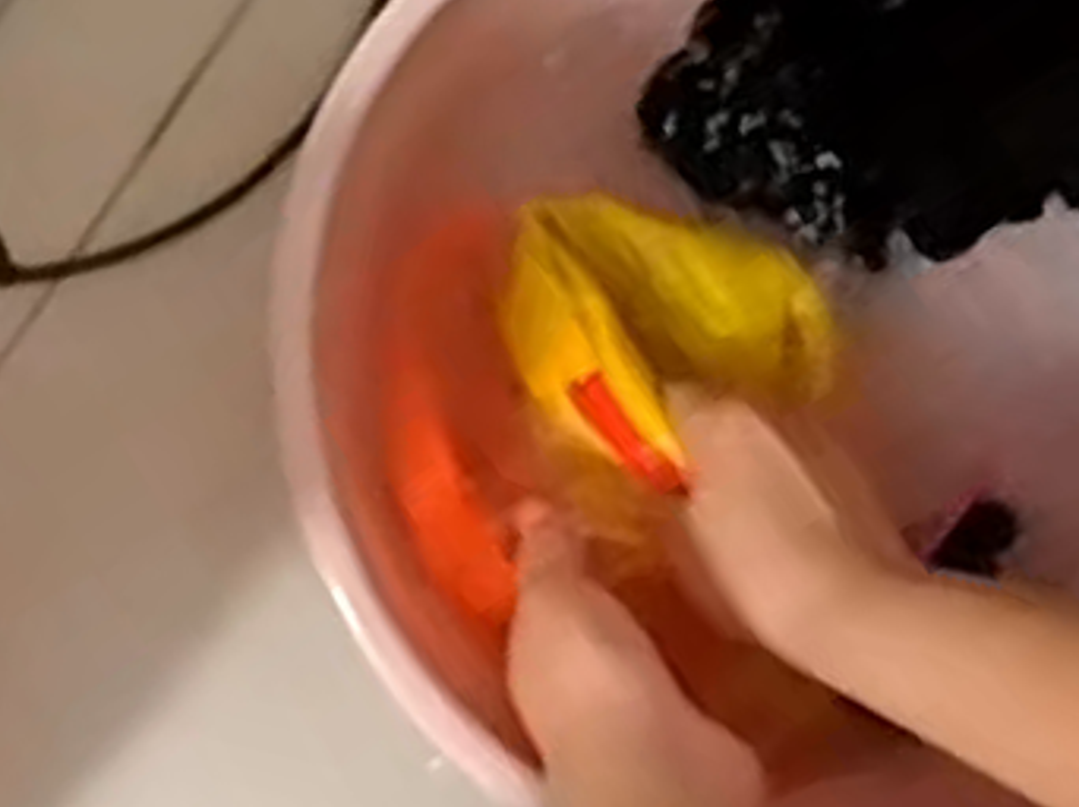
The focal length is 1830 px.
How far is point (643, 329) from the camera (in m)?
0.64
